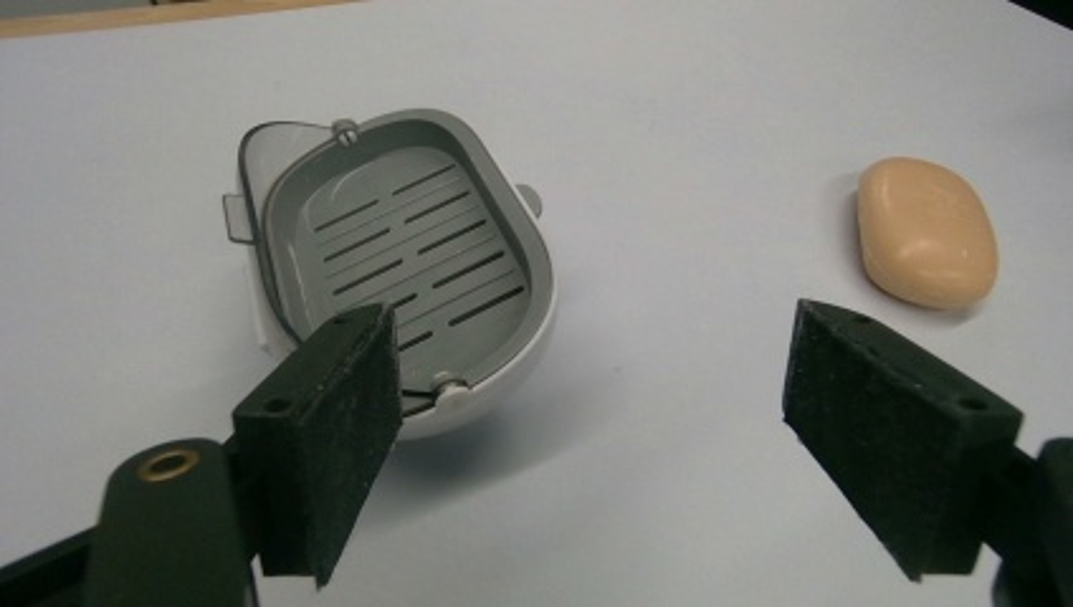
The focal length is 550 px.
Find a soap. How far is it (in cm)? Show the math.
Position in the image: (927, 231)
Edges: (859, 235), (995, 235)
Size in the image = 995 − 859 = 136 px
Real size ≈ 5.8 cm
Distance from the camera = focal length × real size / size in the image = 550 × 5.8 / 136 = 23.5 cm
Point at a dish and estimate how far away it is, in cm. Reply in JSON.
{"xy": [406, 266], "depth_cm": 18.4}
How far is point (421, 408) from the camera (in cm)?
14.5
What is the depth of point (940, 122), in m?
0.337
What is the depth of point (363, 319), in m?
0.091
